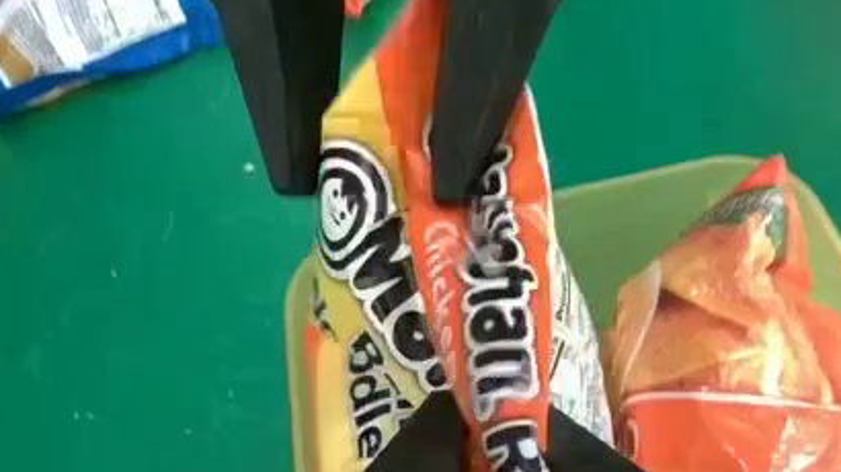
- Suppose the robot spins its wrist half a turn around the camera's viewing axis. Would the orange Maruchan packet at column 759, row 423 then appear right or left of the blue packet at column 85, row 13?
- left
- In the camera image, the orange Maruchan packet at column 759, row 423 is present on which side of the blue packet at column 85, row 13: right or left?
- right
